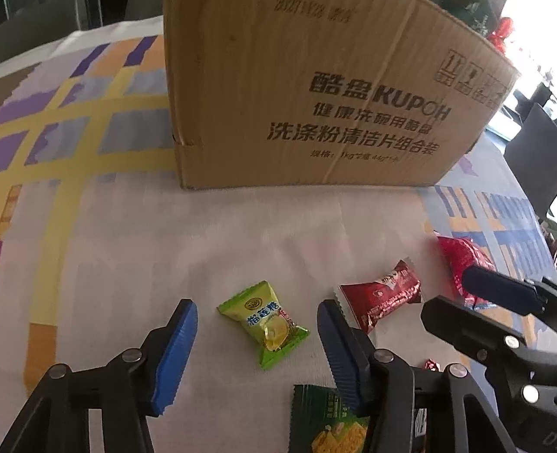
Do you think the light green candy packet at (x=265, y=326) or the spot at (x=307, y=57) is closer to the camera? Reply in plain English. Looks like the spot at (x=307, y=57).
Do you think the spot at (x=95, y=67) or the open cardboard box at (x=304, y=85) is closer to the camera? Reply in plain English. Looks like the open cardboard box at (x=304, y=85).
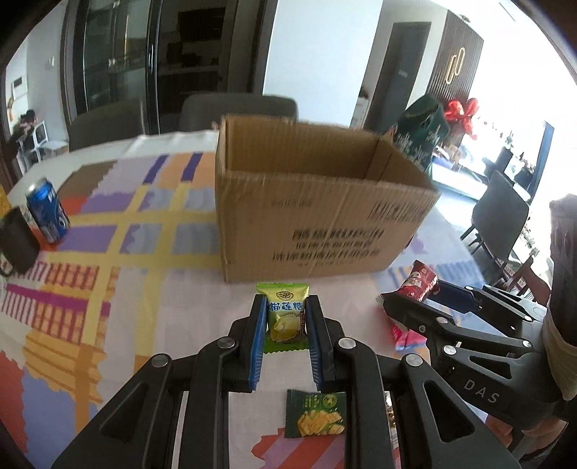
Do you think the red packet at (x=418, y=280) or the cardboard box at (x=309, y=220) is closer to the camera? Reply in plain English. Looks like the red packet.
Do you think the green candy packet at (x=283, y=315) or the spot at (x=449, y=225) is closer to the camera? Reply in plain English. Looks like the green candy packet at (x=283, y=315).
